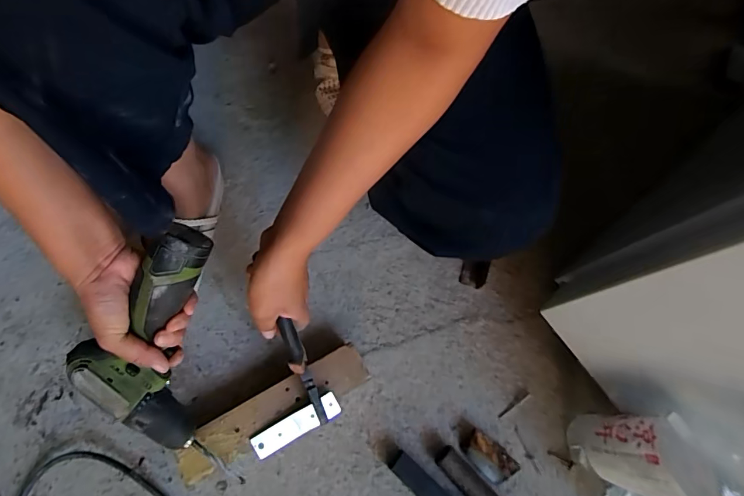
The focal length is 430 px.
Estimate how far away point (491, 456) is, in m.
0.48
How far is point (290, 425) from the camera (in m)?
0.46
